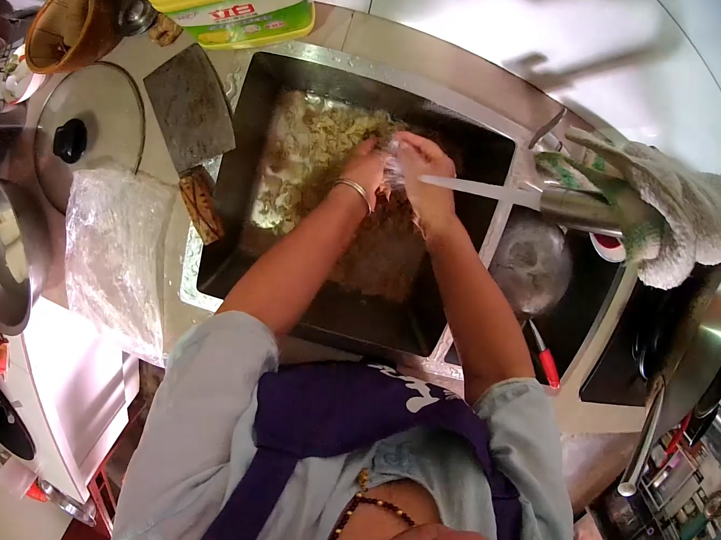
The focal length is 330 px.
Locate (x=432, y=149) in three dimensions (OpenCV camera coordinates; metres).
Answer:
(0.094, -0.152, 0.394)

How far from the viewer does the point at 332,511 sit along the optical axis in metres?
0.169

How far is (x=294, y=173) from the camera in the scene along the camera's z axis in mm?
581

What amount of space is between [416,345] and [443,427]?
0.884 ft

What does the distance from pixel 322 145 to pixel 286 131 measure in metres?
0.071

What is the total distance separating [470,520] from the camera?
0.567ft

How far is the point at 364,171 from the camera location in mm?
417

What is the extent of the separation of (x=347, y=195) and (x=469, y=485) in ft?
1.111

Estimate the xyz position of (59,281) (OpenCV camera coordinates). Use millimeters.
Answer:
(-567, 19, 437)

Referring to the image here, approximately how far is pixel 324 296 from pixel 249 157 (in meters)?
0.297

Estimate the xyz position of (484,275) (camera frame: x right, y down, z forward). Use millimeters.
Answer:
(145, 6, 370)

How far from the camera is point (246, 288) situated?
318 mm

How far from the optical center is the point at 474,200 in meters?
0.458

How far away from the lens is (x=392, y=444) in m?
0.246

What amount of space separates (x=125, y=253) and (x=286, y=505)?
1.446 ft

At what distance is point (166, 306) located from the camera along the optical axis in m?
0.464

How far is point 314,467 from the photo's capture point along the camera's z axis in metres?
0.187
